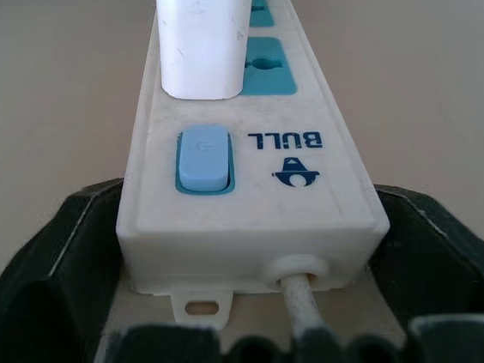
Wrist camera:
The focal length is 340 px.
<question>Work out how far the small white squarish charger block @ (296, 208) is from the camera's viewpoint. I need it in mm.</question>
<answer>It's roughly 69 mm from the lens.</answer>
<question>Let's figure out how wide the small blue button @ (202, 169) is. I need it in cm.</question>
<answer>That'd be about 1.1 cm.</answer>
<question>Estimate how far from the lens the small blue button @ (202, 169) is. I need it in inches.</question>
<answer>Maybe 2.8 in.</answer>
